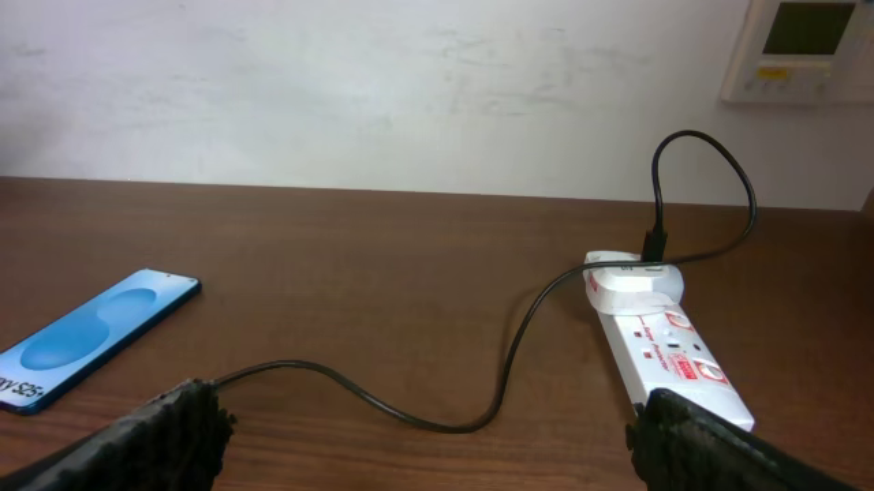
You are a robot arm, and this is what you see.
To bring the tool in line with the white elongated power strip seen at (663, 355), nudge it right.
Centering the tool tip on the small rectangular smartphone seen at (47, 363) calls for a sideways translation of 28.1 cm to the left.
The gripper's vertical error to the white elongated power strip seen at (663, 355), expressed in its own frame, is 13.3 cm down.
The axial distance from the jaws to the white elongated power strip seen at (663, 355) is 18.4 cm.
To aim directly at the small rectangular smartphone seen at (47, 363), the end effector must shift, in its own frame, down.
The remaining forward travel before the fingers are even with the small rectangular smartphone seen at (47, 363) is 18.0 cm.
